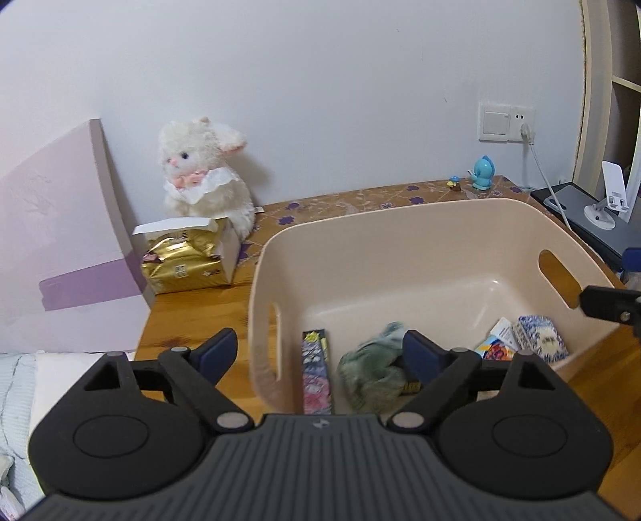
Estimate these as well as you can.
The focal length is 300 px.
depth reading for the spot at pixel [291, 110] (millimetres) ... 503
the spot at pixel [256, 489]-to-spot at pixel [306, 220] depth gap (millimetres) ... 501
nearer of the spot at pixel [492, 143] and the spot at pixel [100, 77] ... spot at pixel [100, 77]
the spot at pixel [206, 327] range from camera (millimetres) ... 363
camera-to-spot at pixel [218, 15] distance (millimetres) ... 370
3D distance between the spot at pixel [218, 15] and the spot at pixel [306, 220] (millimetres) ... 423
